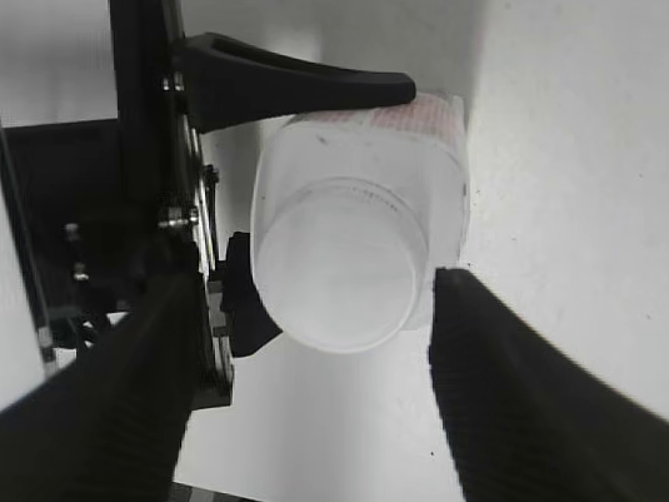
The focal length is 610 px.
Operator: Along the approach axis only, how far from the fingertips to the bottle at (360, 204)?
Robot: Around 1.8 cm
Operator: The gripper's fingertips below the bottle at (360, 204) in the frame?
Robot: Yes
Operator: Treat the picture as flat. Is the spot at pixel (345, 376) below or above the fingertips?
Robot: Below
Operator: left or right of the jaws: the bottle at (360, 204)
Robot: Right
